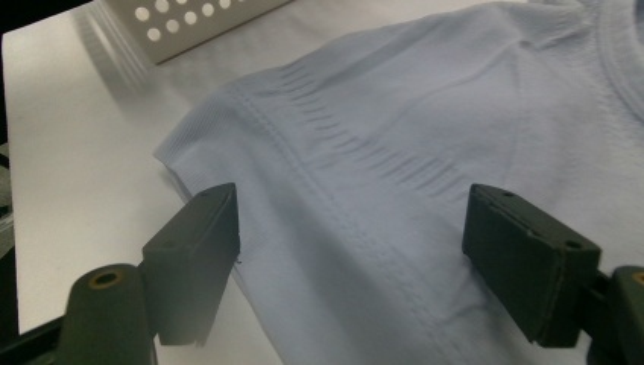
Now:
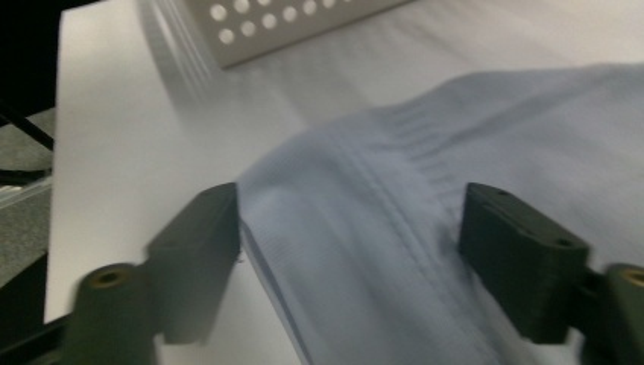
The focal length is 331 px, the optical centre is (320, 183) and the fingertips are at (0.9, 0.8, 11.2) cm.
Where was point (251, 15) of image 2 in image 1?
[172, 14]
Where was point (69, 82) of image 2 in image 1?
[15, 93]
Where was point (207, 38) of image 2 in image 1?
[137, 38]
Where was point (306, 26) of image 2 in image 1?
[224, 19]
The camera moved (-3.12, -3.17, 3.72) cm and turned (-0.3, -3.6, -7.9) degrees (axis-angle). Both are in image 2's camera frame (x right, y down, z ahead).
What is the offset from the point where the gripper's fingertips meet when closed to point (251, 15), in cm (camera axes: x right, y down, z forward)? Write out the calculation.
In image 1: (172, 14)
Lens distortion: small
Without the rotation = (172, 14) rotated by (0.3, 3.6, 7.9) degrees = (220, -1)
Parallax in x = 220 - 251 = -31 px
Pixels from centre = 220 - 320 = -100 px
Depth = (focal length · move right - pixels from centre · move ahead) / parallax = (331 · (-3.12) - (-100) · 3.72) / (-31) = (-1032.72 - (-372)) / (-31) = -660.72 / (-31) = 21.3 cm
Right of the camera = (x - centre x) · depth / focal length = (251 - 320) · 21.3 / 331 = -4.4 cm
Down from the camera = (y - centre y) · depth / focal length = (15 - 183) · 21.3 / 331 = -10.8 cm
Offset = (right, down, depth) - fingertips = (-4.4, -10.8, 21.3) - (0.9, 0.8, 11.2) = (-5.3, -11.6, 10.1) cm
Between the fingers? no
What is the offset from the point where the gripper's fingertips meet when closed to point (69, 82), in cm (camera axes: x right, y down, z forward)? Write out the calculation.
In image 1: (15, 93)
Lens distortion: small
Without the rotation = (15, 93) rotated by (0.3, 3.6, 7.9) degrees = (65, 58)
Parallax in y = 58 - 82 = -24 px
Pixels from centre = 58 - 183 = -125 px
Depth = (focal length · move down - pixels from centre · move ahead) / parallax = (331 · (-3.17) - (-125) · 3.72) / (-24) = (-1049.27 - (-465)) / (-24) = -584.27 / (-24) = 24.3 cm
Right of the camera ≈ -18.7 cm
Down from the camera ≈ -7.5 cm
Offset = (right, down, depth) - fingertips = (-18.7, -7.5, 24.3) - (0.9, 0.8, 11.2) = (-19.6, -8.3, 13.1) cm
Between the fingers? no
